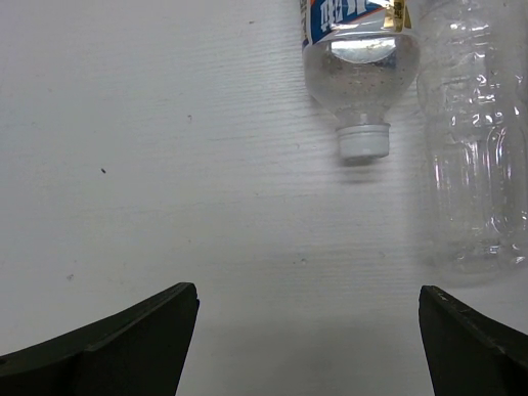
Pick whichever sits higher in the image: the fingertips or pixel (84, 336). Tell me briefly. In the image, the fingertips appear higher than pixel (84, 336).
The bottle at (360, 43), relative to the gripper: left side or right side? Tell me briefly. I'd say right.
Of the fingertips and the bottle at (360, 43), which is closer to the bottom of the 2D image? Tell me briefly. The fingertips are nearer the bottom of the 2D image than the bottle at (360, 43).
